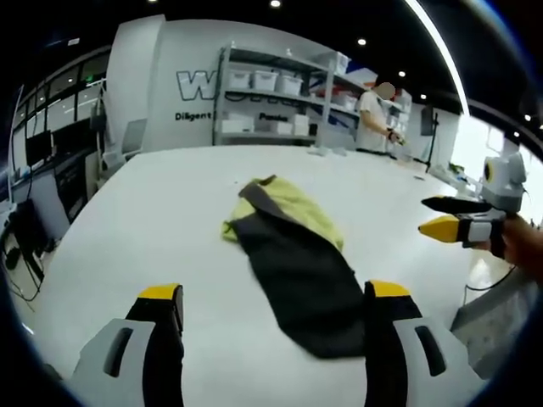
Prompt: Do you think pixel (143,105) or the white table seen at (152,203) is closer to the camera?
Response: white table seen at (152,203)

Prompt: Of pixel (278,325) and pixel (206,289), which sits deeper in the scene?
Response: pixel (206,289)

Prompt: From the camera, how far is pixel (330,90)? I need it in cm.
Response: 218.9

Prompt: Determine whether pixel (257,69) or pixel (248,332) is closer to the camera.
Response: pixel (248,332)

Prompt: Estimate how far from the lens pixel (258,110) is. I need it in cm.
Response: 254.4

